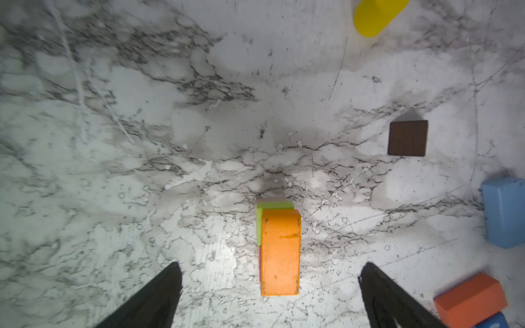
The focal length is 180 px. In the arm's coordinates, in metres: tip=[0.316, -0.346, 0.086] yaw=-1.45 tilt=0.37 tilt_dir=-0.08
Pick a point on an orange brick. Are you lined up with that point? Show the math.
Orange brick: pixel (280, 253)
Going straight down, the gripper lands at: (264, 238)
Error right in the picture ≈ 0.012 m
Error up in the picture ≈ -0.011 m
Picture right, in the arm's axes = (cos(yaw), sin(yaw)) = (cos(-1.45), sin(-1.45)) = (0.121, -0.993)
Picture up, in the arm's axes = (-sin(yaw), cos(yaw)) = (0.993, 0.121)
Move = error right × picture right + error up × picture up = 0.012 × (0.121, -0.993) + (-0.011) × (0.993, 0.121) = (-0.009, -0.013) m
New position = tip + move = (0.316, -0.346) + (-0.009, -0.013) = (0.307, -0.359) m
Length of the move = √((-0.009)² + (-0.013)²) = 0.016 m
Lined up (within 0.02 m)? 0.016 < 0.02, so yes
